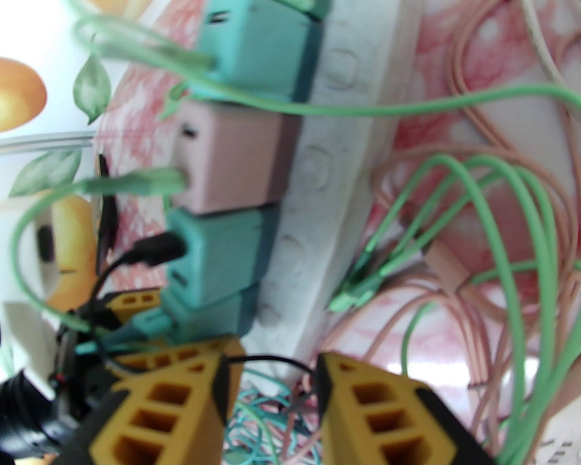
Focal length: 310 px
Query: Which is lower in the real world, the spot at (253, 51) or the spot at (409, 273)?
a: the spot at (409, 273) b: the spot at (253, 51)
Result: a
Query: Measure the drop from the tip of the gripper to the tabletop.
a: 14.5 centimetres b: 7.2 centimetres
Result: b
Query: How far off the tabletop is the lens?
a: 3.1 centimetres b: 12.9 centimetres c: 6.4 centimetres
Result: b
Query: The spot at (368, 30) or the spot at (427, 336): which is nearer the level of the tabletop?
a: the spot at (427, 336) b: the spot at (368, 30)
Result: a
